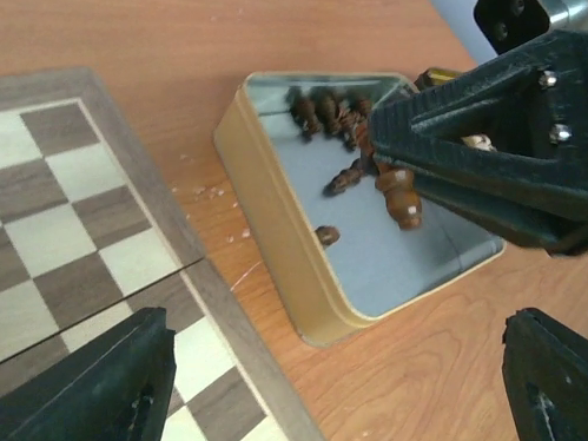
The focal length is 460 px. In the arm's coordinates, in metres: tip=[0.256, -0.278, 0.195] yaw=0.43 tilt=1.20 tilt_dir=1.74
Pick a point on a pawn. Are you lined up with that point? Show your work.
Pawn: pixel (396, 182)
Going straight down, the gripper lands: below the picture
Gap right in the picture ≈ 0.039 m
Gap up in the picture ≈ 0.071 m
Picture right, in the arm's axes = (cos(yaw), sin(yaw)) = (cos(0.43), sin(0.43)) = (0.909, 0.417)
Picture up, in the arm's axes = (-sin(yaw), cos(yaw)) = (-0.417, 0.909)
Move = gap right × picture right + gap up × picture up = 0.039 × (0.909, 0.417) + 0.071 × (-0.417, 0.909) = (0.006, 0.081) m
New position = tip + move = (0.256, -0.278) + (0.006, 0.081) = (0.262, -0.197) m
Length of the move = √(0.006² + 0.081²) = 0.081 m
Lined up (within 0.02 m)? 0.081 ≥ 0.02, so no
